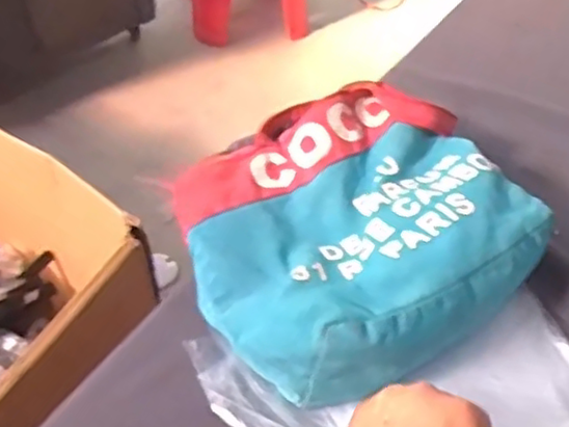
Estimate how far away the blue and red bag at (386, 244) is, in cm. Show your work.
Opposite edges: (213, 329), (480, 150)
True size ≈ 22.7 cm
Size in the image = √((480 - 213)² + (329 - 150)²) = 321 px
Focal length ≈ 690 px
Depth = focal length · true size / size in the image = 690 · 22.7 / 321 = 48.8 cm
